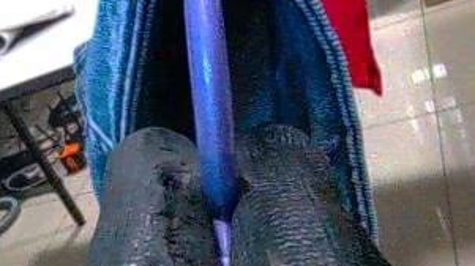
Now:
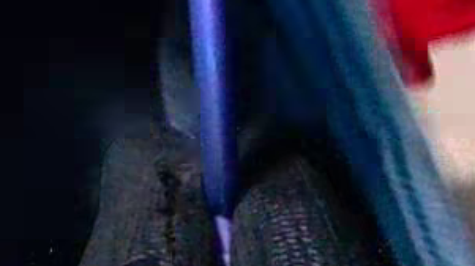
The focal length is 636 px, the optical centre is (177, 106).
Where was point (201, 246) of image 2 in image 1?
on the gripper
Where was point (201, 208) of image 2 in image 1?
on the gripper
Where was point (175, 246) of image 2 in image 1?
on the gripper
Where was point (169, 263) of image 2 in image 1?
on the gripper
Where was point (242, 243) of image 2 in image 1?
on the gripper
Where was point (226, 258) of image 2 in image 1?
on the gripper
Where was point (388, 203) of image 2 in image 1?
on the gripper
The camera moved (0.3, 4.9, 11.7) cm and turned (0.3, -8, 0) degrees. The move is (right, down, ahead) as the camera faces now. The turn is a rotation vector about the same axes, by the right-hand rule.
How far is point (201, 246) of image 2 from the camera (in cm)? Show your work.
Same point in image 1: it moves with the camera, so can't triangulate
Depth by eye ~ 7.0 cm
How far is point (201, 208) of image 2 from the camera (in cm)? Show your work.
Same point in image 1: it moves with the camera, so can't triangulate
Depth by eye ~ 7.5 cm
